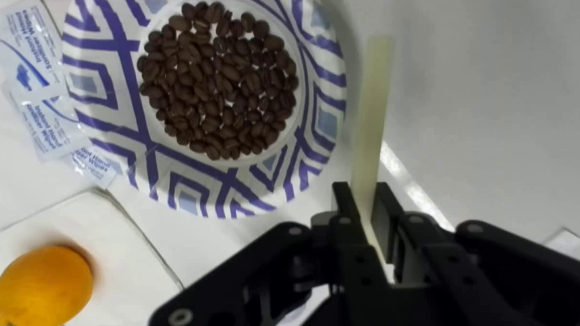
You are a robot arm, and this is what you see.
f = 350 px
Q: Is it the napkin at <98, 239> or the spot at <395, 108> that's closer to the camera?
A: spot at <395, 108>
